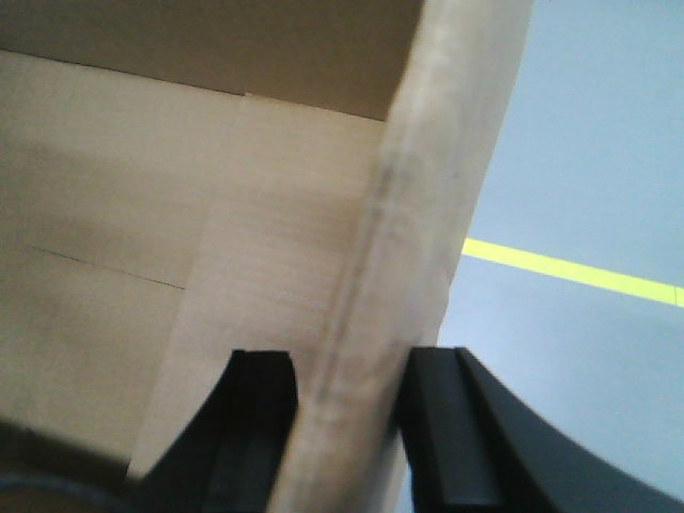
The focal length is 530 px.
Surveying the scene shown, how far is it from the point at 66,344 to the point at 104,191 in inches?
4.05

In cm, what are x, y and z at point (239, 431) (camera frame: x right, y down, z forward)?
(-1.7, 3.2, 8.6)

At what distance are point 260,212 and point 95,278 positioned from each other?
0.12 m

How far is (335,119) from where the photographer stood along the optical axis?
1.078ft

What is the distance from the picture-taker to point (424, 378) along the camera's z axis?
93 millimetres

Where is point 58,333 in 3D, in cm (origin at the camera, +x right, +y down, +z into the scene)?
(-18.6, 6.3, 34.6)

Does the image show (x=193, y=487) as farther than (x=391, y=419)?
No

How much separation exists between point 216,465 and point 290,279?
0.24m

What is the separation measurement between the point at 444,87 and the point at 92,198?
13.03 inches

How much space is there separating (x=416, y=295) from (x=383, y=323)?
23mm

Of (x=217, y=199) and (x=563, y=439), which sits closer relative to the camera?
(x=563, y=439)

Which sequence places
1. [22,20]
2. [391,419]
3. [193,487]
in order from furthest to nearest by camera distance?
[22,20] > [391,419] > [193,487]

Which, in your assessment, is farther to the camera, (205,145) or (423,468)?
(205,145)

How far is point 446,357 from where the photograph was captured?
0.10m

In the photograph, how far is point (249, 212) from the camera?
32.7cm

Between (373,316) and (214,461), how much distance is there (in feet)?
0.11

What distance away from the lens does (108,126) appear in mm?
360

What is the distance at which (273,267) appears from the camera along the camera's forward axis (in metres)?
0.32

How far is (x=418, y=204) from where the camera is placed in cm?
8.2

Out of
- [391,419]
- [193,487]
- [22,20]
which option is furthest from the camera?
[22,20]

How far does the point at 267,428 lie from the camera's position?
87 millimetres

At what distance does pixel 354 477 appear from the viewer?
83 millimetres

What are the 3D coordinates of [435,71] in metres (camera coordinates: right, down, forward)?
(0.014, -0.026, 0.082)
